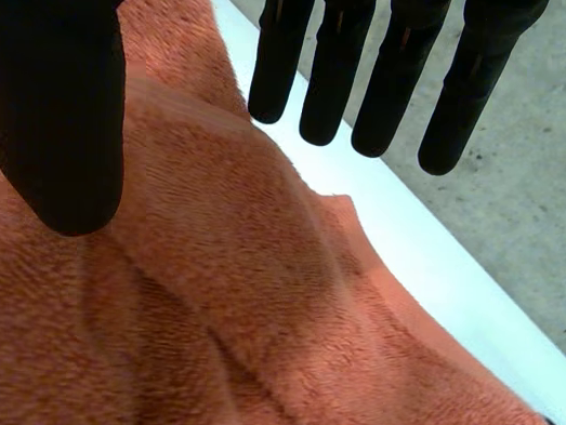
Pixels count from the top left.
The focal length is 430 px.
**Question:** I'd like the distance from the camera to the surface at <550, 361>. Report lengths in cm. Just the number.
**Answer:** 41.3

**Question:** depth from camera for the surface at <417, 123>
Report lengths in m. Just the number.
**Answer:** 0.490

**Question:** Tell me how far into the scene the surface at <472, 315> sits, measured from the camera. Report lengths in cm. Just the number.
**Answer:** 39.7

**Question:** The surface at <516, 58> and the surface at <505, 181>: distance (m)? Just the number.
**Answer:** 0.125

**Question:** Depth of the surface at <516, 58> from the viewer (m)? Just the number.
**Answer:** 0.433

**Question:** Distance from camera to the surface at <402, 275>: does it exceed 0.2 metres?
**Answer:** yes

